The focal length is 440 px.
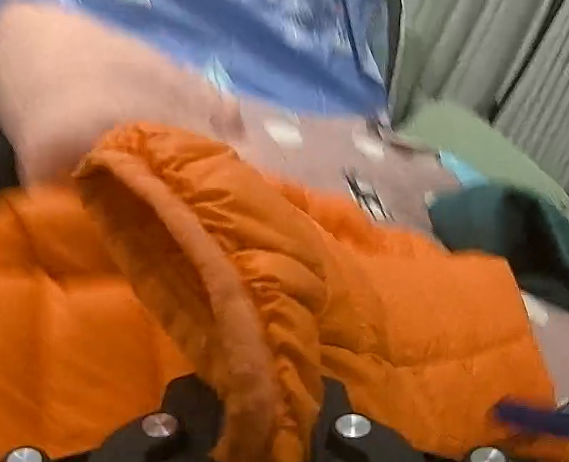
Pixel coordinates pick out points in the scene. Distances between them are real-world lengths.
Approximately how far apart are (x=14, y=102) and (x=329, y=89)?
990mm

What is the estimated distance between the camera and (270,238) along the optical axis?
0.330 feet

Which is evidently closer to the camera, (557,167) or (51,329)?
(51,329)

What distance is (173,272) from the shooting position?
0.326 ft

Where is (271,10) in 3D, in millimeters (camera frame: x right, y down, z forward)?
(-25, -562, 1024)

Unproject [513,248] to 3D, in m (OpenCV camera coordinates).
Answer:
(0.314, 0.025, 0.545)

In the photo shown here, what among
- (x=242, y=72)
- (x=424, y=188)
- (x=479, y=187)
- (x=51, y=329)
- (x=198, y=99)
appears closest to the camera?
(x=51, y=329)

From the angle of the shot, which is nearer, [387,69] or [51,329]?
[51,329]

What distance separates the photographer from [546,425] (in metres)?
0.185

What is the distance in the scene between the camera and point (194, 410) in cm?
8.5

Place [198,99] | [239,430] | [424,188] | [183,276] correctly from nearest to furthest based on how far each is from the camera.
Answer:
[239,430] < [183,276] < [198,99] < [424,188]

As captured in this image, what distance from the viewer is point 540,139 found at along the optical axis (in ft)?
3.724

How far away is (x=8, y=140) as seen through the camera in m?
0.250

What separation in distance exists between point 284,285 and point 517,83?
4.675 feet

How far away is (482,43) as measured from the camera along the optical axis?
1298mm

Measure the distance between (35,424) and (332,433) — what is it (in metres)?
0.146

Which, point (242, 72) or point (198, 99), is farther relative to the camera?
point (242, 72)

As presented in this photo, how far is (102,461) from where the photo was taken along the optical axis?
0.218ft

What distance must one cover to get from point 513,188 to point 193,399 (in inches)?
22.62

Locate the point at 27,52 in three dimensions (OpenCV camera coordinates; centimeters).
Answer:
(-19.4, -13.8, 27.5)

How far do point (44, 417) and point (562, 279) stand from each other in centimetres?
61.7

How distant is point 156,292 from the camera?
0.100m

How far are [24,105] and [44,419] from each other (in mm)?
199
